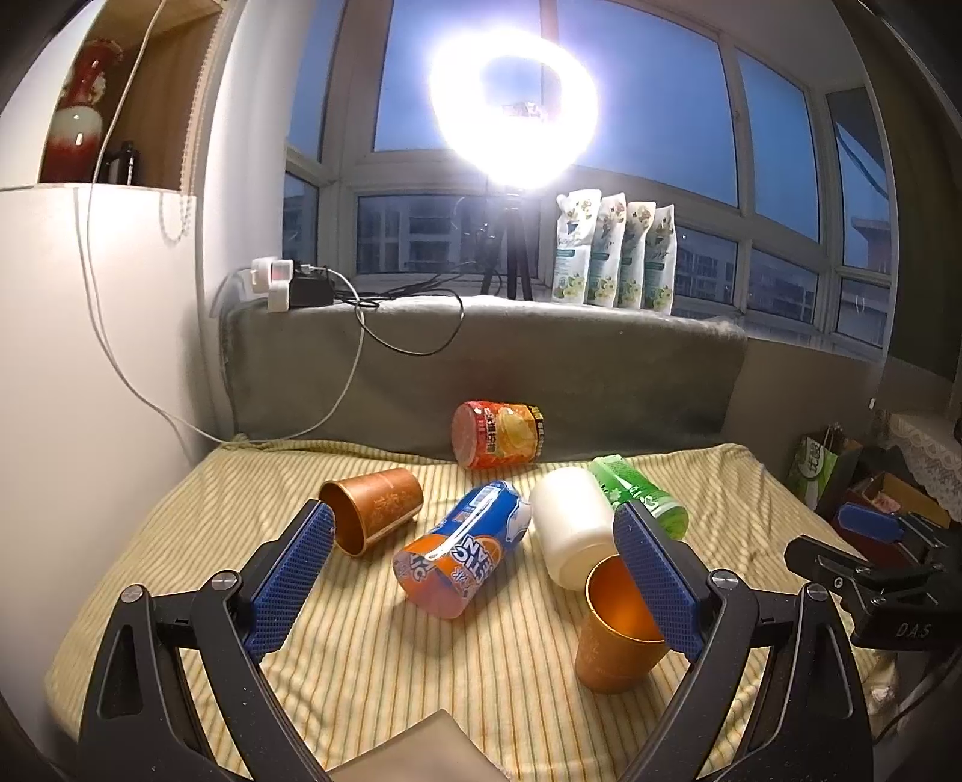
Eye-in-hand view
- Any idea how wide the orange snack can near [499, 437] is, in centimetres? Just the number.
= 7.8
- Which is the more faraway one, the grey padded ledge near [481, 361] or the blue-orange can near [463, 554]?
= grey padded ledge
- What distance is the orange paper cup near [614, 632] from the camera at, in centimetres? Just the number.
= 15.0
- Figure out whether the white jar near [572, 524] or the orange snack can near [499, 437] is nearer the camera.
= white jar
